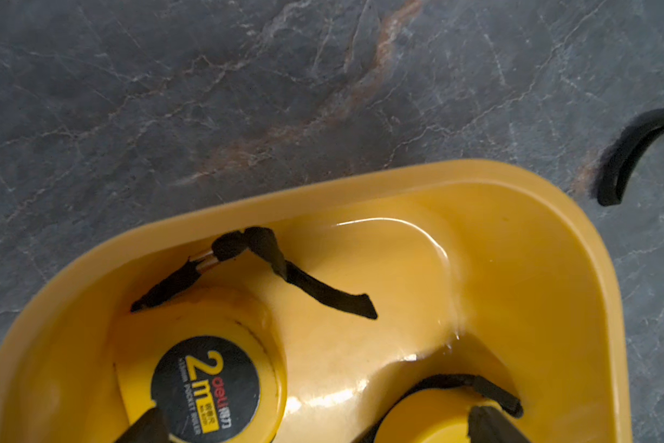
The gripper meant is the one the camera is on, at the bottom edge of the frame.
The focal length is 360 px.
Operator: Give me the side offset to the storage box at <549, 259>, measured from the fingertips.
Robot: right by 2.8 inches
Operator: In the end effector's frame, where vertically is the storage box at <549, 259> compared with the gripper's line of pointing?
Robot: up by 1.2 inches
